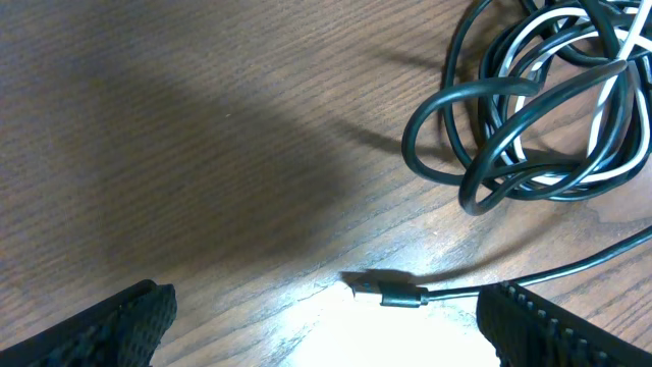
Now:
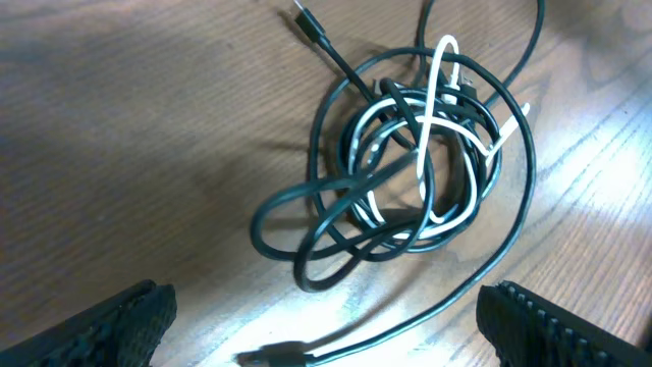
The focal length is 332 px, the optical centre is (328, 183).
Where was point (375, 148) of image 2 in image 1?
[536, 67]
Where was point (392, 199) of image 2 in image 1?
[531, 138]
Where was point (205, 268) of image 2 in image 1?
[323, 181]
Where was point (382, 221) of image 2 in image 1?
[522, 159]
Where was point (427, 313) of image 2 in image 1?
[562, 270]
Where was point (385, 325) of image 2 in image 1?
[504, 276]
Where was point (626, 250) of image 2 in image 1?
out of view
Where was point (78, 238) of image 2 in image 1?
[207, 131]
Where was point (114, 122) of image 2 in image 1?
[245, 15]
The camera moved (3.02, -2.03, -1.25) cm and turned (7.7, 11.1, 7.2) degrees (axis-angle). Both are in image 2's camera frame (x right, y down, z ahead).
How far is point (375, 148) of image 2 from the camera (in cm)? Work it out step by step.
Same point in image 1: (536, 67)
Lens distortion: small
With the camera's turn undone = (536, 67) rotated by (-7.7, -11.1, -7.2) degrees = (438, 105)
Disparity in x = 438 - 375 = 63 px
Pixels from centre = 438 - 328 = 110 px
Depth = (focal length * move right - pixels from centre * move ahead) / disparity = (332 * 3.02 - 110 * (-1.25)) / 63 = (1002.64 - (-137.5)) / 63 = 1140.14 / 63 = 18.1 cm
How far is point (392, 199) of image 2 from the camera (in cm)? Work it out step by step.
Same point in image 1: (531, 138)
Lens distortion: small
With the camera's turn undone = (531, 138) rotated by (-7.7, -11.1, -7.2) degrees = (446, 166)
Disparity in x = 446 - 392 = 54 px
Pixels from centre = 446 - 328 = 118 px
Depth = (focal length * move right - pixels from centre * move ahead) / disparity = (332 * 3.02 - 118 * (-1.25)) / 54 = (1002.64 - (-147.5)) / 54 = 1150.14 / 54 = 21.3 cm
